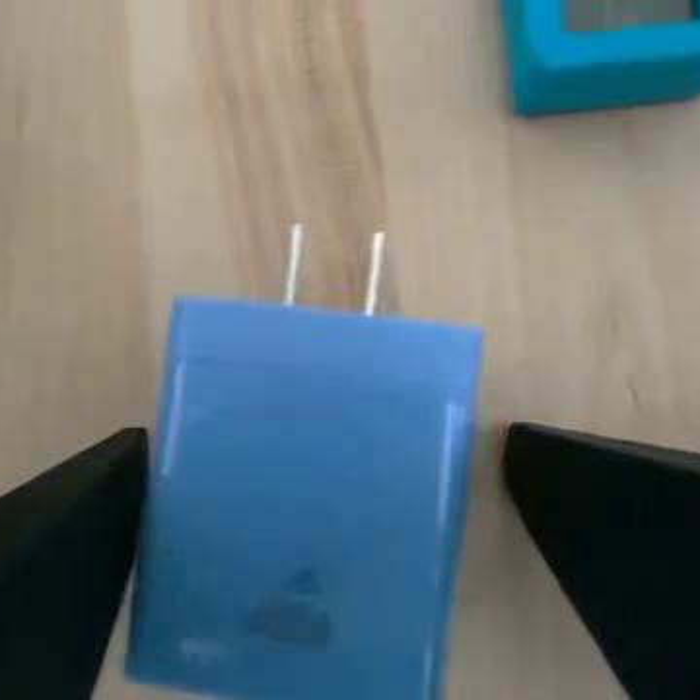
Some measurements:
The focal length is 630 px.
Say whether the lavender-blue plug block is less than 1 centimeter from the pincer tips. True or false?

false

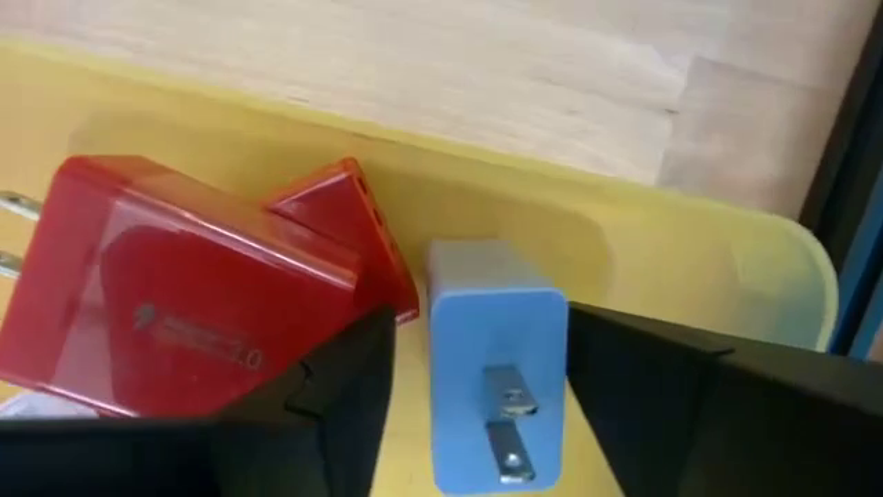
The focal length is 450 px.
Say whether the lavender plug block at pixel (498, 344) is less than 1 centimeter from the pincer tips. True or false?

false

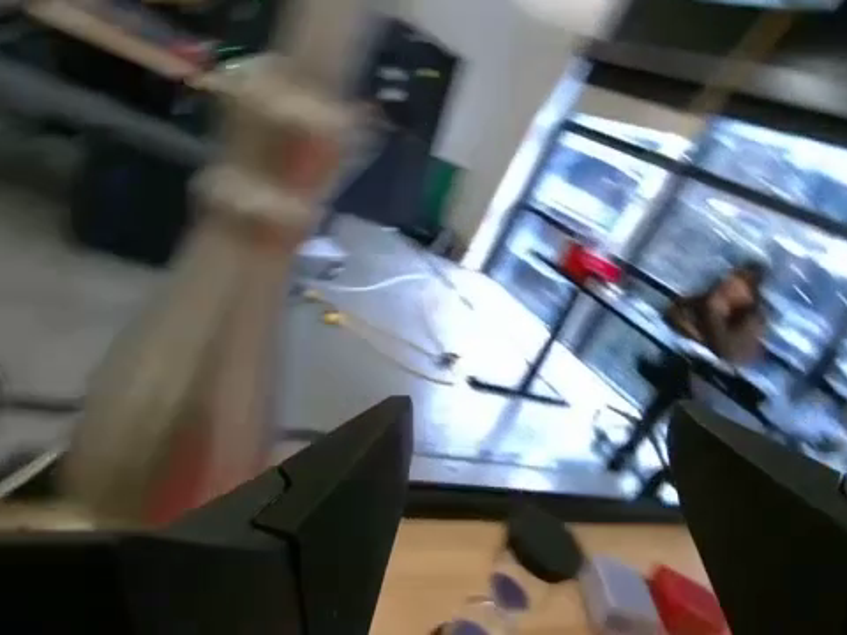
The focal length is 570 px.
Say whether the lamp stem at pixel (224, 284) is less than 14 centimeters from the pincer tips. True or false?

true

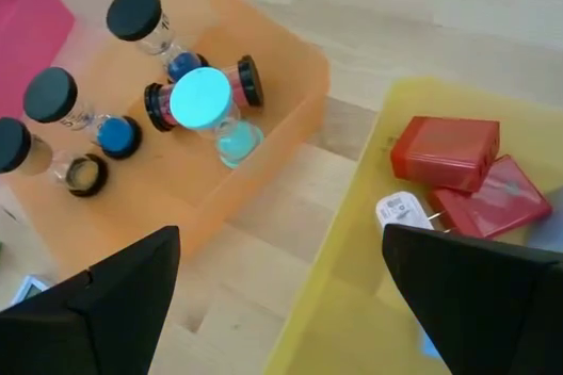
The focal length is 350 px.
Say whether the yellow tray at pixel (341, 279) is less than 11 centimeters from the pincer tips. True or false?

false

